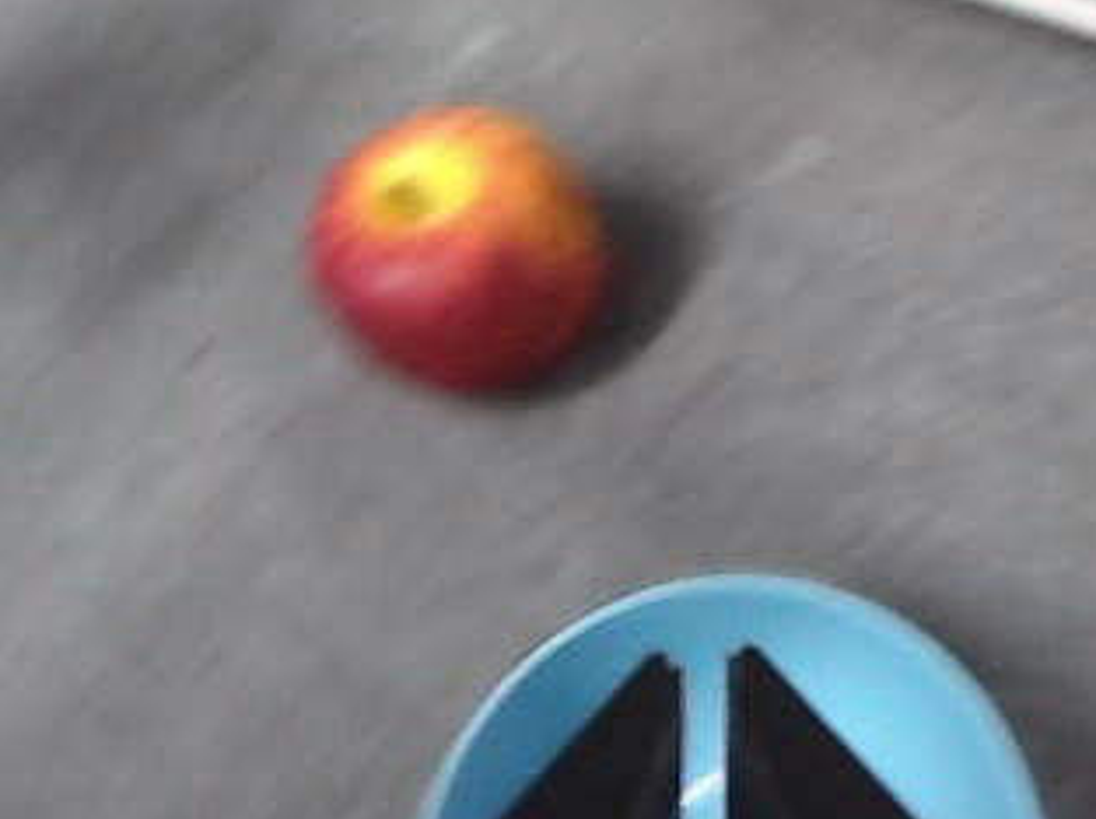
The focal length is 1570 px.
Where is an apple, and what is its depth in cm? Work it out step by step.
Pixel: (463, 243)
Opposite edges: (367, 137), (551, 366)
Size in the image = √((551 − 367)² + (366 − 137)²) = 294 px
Physical size ≈ 7.6 cm
Depth = focal length × physical size ÷ size in the image = 1570 × 7.6 ÷ 294 = 40.6 cm
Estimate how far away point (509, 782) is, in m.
0.322
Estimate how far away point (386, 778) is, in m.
0.377
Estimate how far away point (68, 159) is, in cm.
52.6
